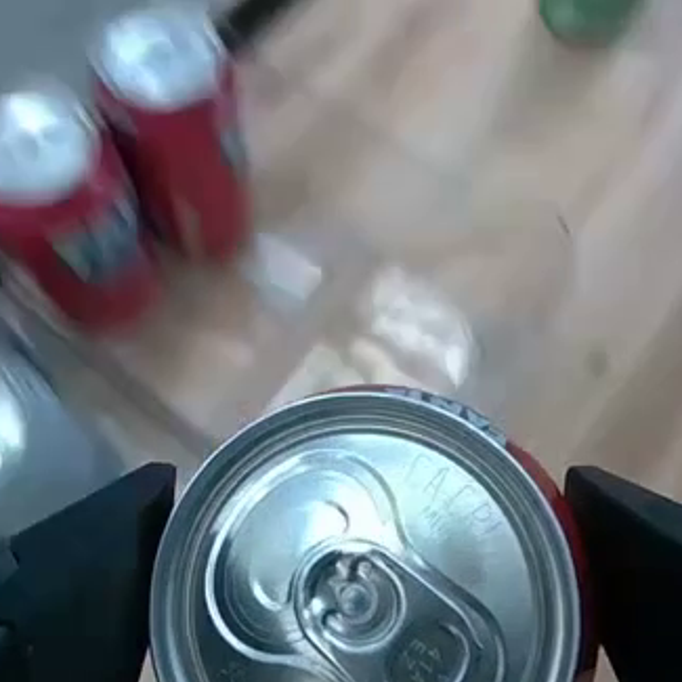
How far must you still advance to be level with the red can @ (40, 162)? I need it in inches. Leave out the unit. 7.2
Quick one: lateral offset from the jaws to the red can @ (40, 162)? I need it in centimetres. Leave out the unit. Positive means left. +11.8
